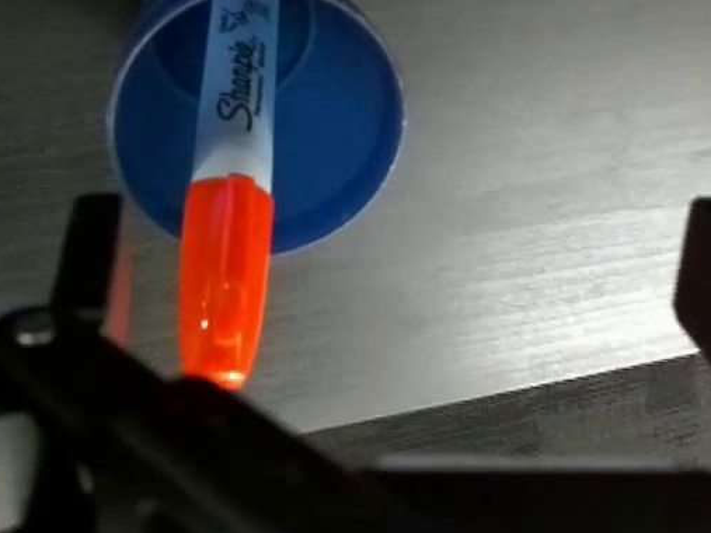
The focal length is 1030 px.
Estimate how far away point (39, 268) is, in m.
0.361
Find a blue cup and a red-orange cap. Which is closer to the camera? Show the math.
Blue cup: pixel (341, 111), depth ≈ 29.6 cm
Red-orange cap: pixel (229, 209), depth ≈ 25.2 cm
Comparison: 25.2 < 29.6
Closer: red-orange cap
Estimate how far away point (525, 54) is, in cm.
34.5
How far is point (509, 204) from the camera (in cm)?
36.7
